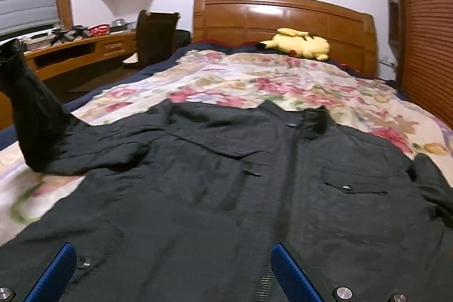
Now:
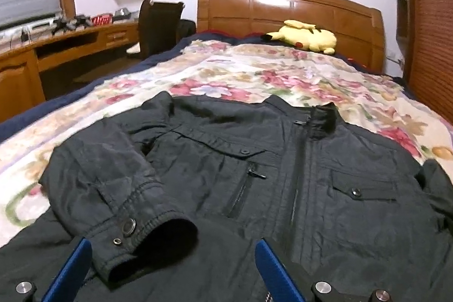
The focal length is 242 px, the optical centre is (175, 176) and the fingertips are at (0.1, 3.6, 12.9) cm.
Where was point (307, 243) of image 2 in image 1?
[300, 232]
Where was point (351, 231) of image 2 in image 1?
[344, 221]
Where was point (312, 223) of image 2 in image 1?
[305, 215]
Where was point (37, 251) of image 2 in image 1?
[42, 245]
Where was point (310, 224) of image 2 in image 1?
[303, 215]
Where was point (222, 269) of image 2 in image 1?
[220, 256]
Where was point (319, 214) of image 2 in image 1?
[312, 207]
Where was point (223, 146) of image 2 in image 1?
[219, 147]
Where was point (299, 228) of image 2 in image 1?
[292, 219]
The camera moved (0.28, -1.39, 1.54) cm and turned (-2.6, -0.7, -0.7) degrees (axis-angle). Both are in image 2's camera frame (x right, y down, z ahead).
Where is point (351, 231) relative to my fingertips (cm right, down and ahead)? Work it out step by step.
In image 1: (344, 221)
Lens distortion: too large to triangulate
Depth by eye: about 17.3 cm
Right of the camera: about 16.2 cm
Down from the camera: about 5.0 cm
From the fingertips = (right, down, depth) - fingertips = (16.2, 5.0, 17.3) - (0.1, 3.6, 12.9) = (16.1, 1.4, 4.4) cm
Between the fingers? no
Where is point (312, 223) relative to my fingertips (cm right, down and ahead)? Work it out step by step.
In image 1: (305, 215)
Lens distortion: too large to triangulate
Depth by eye: about 18.8 cm
Right of the camera: about 12.3 cm
Down from the camera: about 4.2 cm
From the fingertips = (right, down, depth) - fingertips = (12.3, 4.2, 18.8) - (0.1, 3.6, 12.9) = (12.2, 0.6, 5.9) cm
Between the fingers? no
